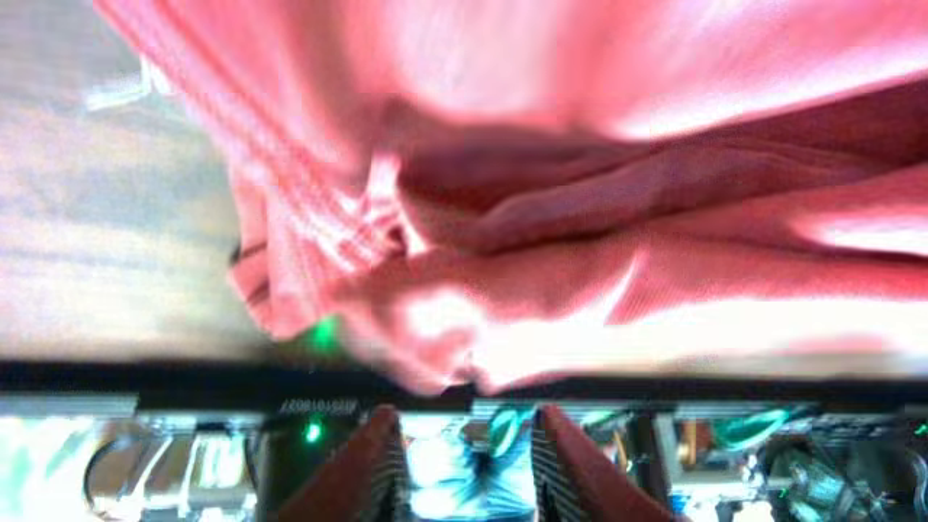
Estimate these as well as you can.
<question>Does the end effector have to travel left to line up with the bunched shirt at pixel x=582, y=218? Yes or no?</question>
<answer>no</answer>
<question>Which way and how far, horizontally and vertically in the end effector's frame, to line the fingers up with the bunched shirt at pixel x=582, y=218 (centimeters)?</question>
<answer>Move 3.3 cm to the right and 2.4 cm up.</answer>
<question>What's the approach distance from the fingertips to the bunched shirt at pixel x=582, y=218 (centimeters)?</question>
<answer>5.5 cm along the approach axis.</answer>
